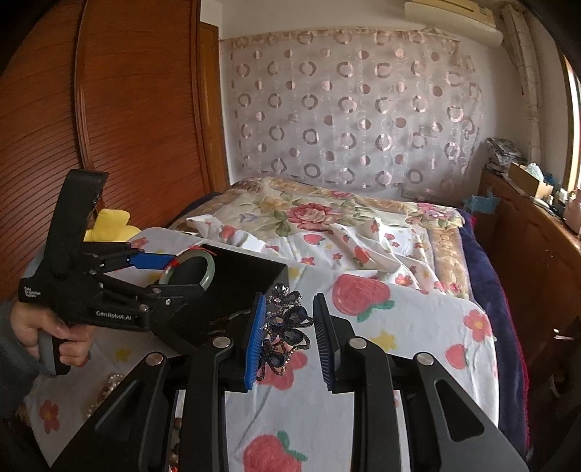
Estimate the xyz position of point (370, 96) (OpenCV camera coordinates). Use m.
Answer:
(0.651, -1.207, 1.431)

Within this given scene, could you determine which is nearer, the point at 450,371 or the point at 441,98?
the point at 450,371

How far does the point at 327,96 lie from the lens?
1.56m

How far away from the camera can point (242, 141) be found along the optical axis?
6.716 feet

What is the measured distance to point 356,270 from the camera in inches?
27.48

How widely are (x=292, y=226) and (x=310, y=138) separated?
122.9 cm

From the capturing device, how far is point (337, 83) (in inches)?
57.50

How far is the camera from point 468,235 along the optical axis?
0.83 m

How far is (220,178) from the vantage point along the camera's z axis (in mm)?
2184

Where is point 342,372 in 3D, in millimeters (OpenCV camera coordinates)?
(18, 45, 68)

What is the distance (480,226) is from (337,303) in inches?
63.03

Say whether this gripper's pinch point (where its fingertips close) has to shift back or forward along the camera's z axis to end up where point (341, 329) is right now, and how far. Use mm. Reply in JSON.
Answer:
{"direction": "back", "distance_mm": 40}

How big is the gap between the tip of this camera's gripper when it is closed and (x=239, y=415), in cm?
12.5

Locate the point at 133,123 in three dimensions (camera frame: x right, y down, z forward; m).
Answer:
(-0.688, -0.534, 0.694)

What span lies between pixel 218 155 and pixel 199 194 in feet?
3.39

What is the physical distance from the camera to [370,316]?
240 mm

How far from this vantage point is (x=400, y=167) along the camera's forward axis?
5.461 ft

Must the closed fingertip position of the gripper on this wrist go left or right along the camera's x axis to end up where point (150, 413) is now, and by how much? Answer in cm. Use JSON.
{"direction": "left", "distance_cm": 4.0}

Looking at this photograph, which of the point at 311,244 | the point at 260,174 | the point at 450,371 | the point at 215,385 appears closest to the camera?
the point at 215,385

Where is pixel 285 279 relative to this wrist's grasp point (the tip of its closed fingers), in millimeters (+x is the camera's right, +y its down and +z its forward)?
(-6, 0, 108)

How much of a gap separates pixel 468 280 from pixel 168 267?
2.926ft

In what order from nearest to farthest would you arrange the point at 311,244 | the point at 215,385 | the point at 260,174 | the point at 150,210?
the point at 215,385 < the point at 311,244 < the point at 150,210 < the point at 260,174

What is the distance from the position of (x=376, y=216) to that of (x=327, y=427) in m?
0.99

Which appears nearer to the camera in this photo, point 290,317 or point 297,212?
point 290,317

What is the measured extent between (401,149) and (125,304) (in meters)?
1.98

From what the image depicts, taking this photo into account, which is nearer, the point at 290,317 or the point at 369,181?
the point at 290,317

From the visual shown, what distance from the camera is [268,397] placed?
0.17 meters
